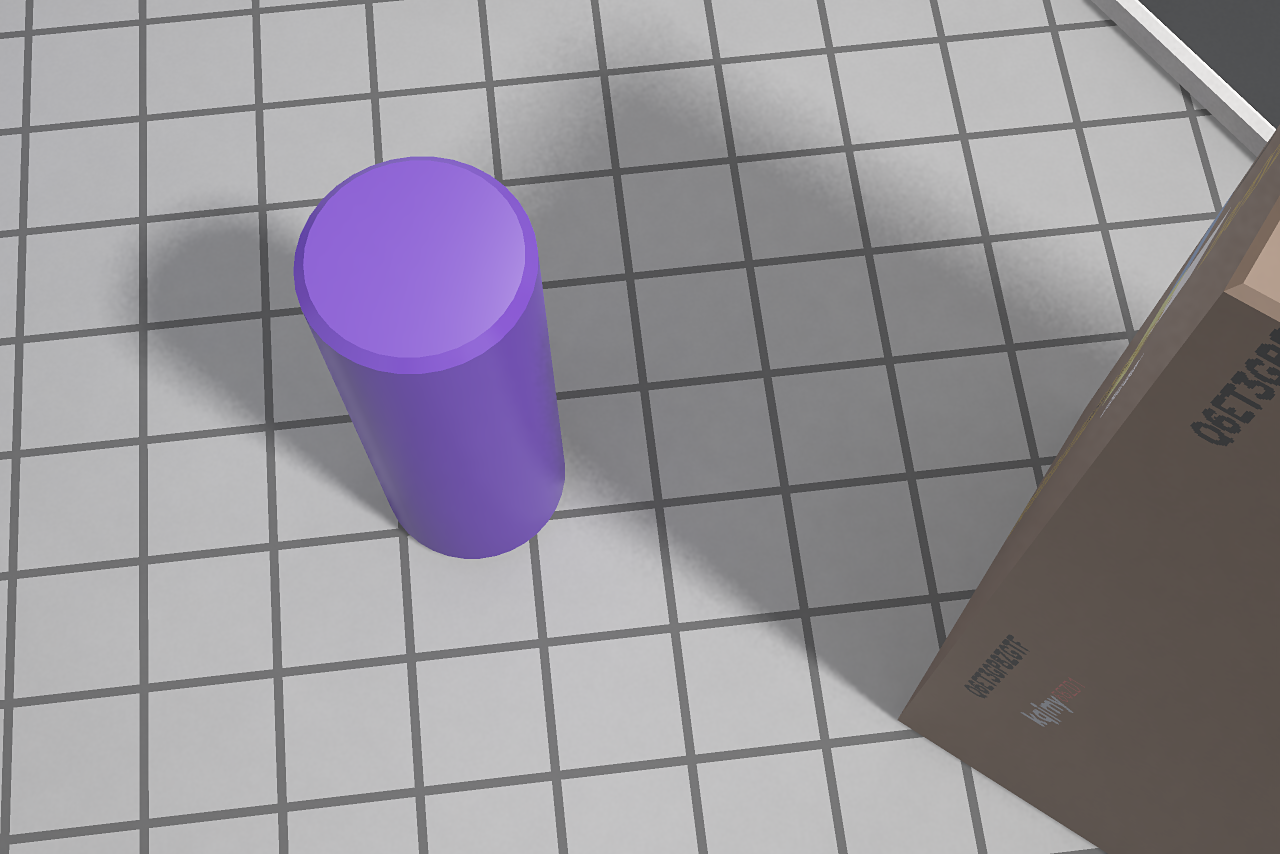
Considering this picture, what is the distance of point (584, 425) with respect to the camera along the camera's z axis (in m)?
0.267

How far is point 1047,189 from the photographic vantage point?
0.283 m

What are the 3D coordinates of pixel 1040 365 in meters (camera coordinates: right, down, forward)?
(0.068, -0.010, 0.271)

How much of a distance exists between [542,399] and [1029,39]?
0.133 metres

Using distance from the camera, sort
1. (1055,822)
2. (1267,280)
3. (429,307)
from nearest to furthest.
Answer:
(1267,280), (429,307), (1055,822)

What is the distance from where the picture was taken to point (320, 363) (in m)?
0.271

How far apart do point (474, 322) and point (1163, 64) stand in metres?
0.163

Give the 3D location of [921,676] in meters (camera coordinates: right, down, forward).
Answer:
(0.044, 0.039, 0.251)

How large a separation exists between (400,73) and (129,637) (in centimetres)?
11.2

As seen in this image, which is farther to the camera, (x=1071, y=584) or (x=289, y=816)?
(x=289, y=816)

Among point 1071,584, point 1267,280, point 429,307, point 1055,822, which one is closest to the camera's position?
point 1267,280

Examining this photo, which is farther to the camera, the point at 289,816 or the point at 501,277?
the point at 289,816

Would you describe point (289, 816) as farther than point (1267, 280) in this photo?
Yes

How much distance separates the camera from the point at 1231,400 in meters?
0.120

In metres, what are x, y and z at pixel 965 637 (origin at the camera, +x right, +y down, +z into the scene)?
(0.040, 0.026, 0.198)

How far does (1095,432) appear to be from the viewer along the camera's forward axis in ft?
0.566

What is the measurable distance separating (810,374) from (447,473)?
7.7cm

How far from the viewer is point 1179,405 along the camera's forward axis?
12.4 cm

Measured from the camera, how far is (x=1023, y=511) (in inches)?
10.15

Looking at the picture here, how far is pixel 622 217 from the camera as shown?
11.07 inches

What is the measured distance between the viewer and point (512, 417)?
8.30 inches

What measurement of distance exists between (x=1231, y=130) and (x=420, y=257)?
16.6 cm

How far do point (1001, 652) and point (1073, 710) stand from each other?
0.48 inches
